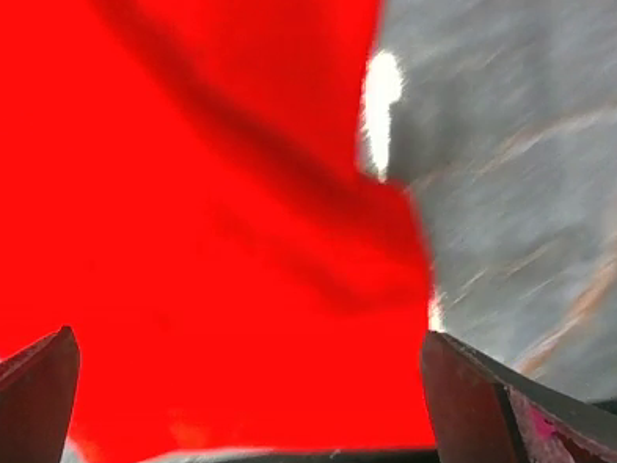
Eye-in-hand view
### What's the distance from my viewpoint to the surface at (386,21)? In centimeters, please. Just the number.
16.3

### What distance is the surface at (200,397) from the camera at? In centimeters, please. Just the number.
19.4

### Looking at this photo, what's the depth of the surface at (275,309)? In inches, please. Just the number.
7.3

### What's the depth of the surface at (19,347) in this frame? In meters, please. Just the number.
0.188

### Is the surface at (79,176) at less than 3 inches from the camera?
nope

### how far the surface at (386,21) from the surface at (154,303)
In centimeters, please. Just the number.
10.4

